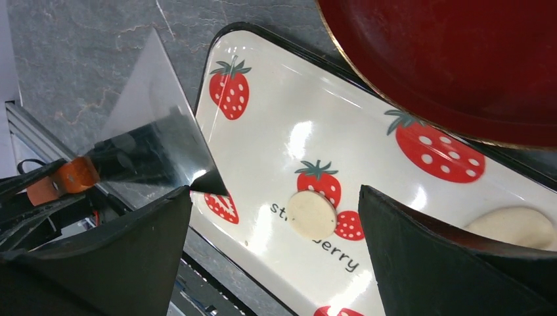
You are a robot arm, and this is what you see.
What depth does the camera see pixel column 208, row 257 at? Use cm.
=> 41.1 cm
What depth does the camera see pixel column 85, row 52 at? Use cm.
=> 41.1 cm
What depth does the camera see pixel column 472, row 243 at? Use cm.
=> 7.4 cm
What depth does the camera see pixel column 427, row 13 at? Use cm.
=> 19.1 cm
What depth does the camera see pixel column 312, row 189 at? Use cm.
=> 28.2 cm
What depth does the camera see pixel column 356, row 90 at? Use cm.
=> 22.5 cm
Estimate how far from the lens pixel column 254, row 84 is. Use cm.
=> 27.8 cm
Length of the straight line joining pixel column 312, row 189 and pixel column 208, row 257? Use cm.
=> 21.8 cm
